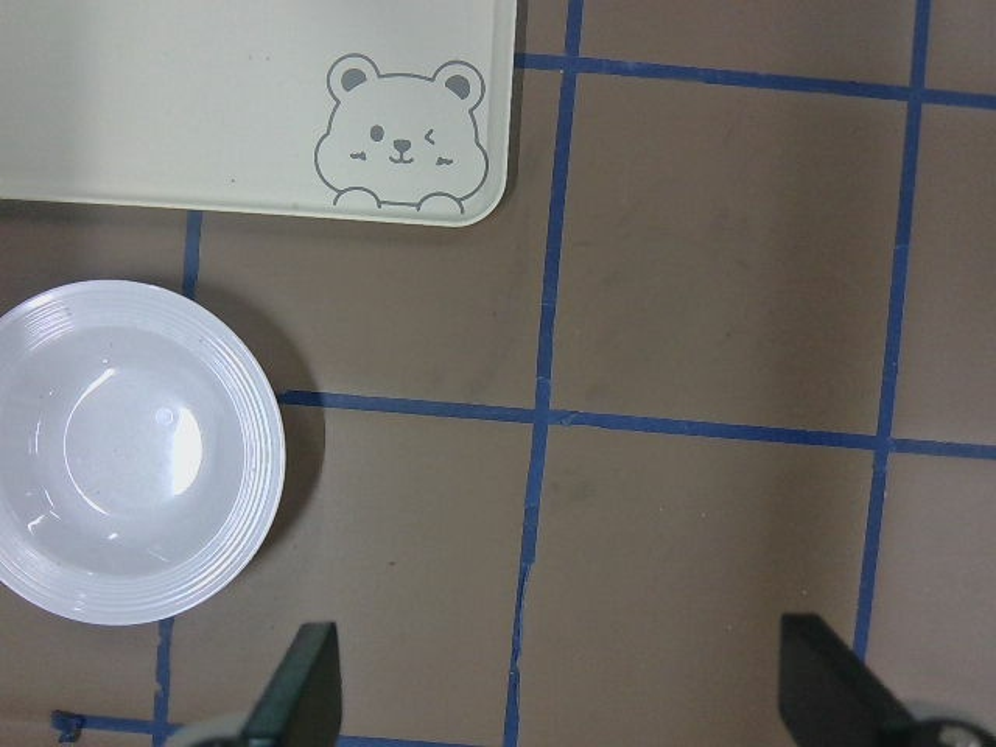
Prompt: Moving forward 51 centimeters along where it's aimed, does the hand stay short of the plate at (x=143, y=428)? (Y/N)
Response: N

Prompt: The gripper must shift which way to line up with the plate at (x=143, y=428), left or right? Answer in a sentence.
Response: Relative to the end effector, the plate at (x=143, y=428) falls on the left.

